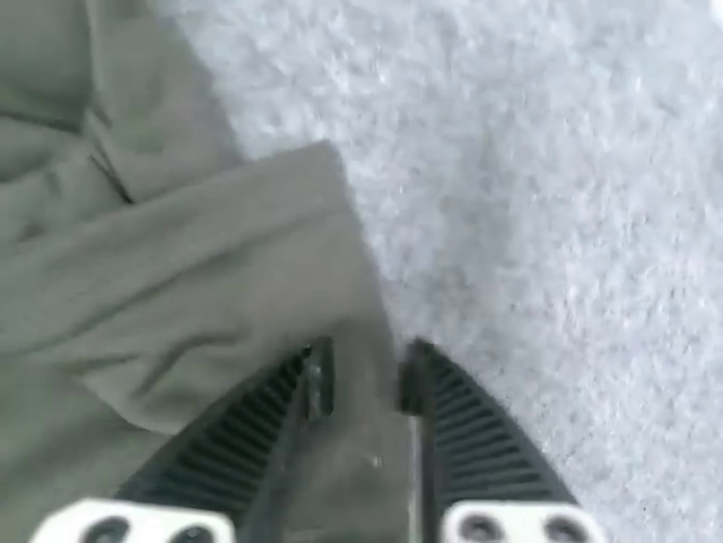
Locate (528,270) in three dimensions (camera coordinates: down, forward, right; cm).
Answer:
(0.1, 16.7, 5.6)

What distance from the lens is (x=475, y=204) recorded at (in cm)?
15.6

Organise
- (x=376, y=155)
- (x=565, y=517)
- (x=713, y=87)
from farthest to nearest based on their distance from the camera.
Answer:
(x=713, y=87), (x=376, y=155), (x=565, y=517)

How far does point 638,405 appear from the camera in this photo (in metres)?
0.195

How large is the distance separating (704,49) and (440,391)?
170 mm

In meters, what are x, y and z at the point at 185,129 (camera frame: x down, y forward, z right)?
(-0.031, 0.115, -0.038)

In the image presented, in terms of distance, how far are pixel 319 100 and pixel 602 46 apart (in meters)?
0.100

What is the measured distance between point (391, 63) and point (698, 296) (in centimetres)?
15.4

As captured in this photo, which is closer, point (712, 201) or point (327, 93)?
point (327, 93)

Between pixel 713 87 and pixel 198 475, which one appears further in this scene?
pixel 713 87

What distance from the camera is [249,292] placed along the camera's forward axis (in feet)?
0.412

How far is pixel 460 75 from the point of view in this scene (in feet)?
0.486

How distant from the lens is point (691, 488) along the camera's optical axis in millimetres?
215

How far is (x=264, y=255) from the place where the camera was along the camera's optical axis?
12.6cm

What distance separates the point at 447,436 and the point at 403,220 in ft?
0.224

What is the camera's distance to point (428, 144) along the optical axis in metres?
0.147

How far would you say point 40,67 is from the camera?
0.341 ft

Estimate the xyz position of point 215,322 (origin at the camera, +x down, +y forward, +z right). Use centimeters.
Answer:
(1.4, 12.3, -3.4)

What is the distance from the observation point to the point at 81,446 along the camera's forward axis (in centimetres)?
11.7

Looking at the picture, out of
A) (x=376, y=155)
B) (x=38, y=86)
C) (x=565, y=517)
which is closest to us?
(x=565, y=517)

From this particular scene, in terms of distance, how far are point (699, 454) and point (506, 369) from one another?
0.114 m

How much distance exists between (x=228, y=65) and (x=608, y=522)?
0.675 feet

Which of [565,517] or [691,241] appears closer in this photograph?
[565,517]
